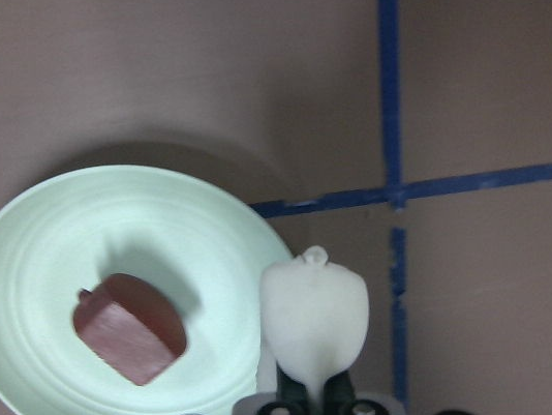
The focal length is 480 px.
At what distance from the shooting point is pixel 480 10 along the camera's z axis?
0.24 metres

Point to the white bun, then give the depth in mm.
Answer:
[313,322], 148 mm

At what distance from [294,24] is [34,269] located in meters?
0.20

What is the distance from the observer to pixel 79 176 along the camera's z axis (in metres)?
0.24

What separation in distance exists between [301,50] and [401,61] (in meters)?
0.05

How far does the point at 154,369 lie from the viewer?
0.26m

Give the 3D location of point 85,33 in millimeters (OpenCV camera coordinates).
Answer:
(-97, -88, 242)

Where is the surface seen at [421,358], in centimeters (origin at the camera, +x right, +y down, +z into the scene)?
(9.6, 9.9, 31.8)

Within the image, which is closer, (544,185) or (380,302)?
(544,185)

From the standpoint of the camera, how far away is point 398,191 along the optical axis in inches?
10.83

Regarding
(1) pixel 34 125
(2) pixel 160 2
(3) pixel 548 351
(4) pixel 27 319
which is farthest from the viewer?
(3) pixel 548 351

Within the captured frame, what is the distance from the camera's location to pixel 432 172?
271 mm

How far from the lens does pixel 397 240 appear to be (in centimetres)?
28.6

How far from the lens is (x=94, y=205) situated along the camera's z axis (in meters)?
0.27

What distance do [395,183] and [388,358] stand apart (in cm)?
12.1

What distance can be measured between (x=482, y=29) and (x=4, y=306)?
1.012 ft

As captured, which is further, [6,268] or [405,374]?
[405,374]

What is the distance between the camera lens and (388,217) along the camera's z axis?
11.06 inches
